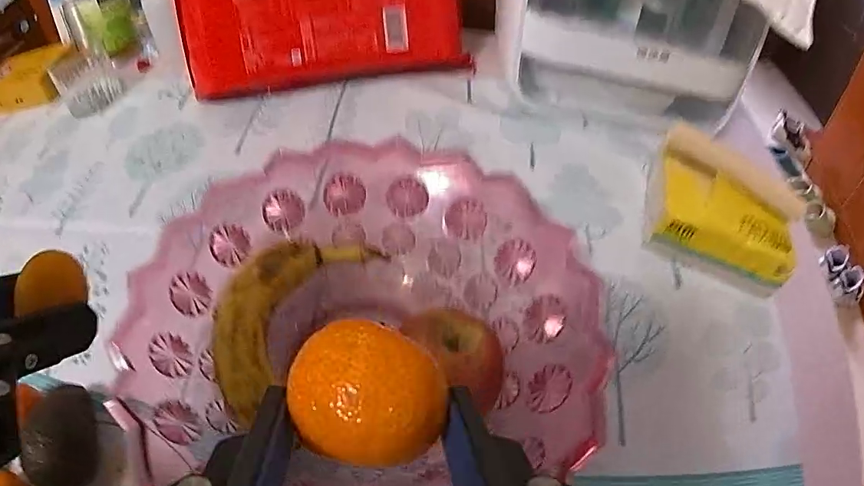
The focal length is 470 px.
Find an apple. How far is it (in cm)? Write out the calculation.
Location: (461, 342)
Opposite edges: (427, 310), (500, 389)
Size in the image = sqrt((500 - 427)^2 + (389 - 310)^2) = 108 px
Physical size: about 5.6 cm
Distance from the camera = focal length * physical size / size in the image = 470 * 5.6 / 108 = 24.4 cm
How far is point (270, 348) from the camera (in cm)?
26.5
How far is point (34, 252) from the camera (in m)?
0.370
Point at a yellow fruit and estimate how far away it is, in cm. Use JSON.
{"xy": [51, 279], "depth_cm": 14.0}
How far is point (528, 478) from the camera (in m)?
0.081
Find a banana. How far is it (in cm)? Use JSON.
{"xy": [248, 303], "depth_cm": 26.6}
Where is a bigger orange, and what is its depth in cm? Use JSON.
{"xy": [367, 393], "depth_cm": 10.1}
